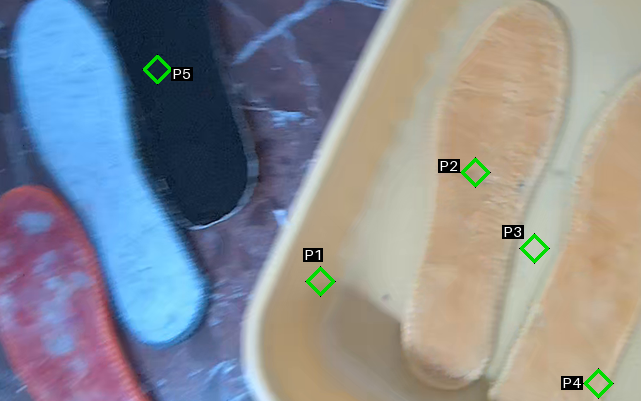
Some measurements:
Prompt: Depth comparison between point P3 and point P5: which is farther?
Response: point P5

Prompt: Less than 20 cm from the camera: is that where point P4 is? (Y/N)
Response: N

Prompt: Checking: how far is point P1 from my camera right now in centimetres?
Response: 29.7

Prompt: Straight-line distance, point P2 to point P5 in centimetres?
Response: 23.3

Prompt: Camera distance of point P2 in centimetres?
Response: 28.7

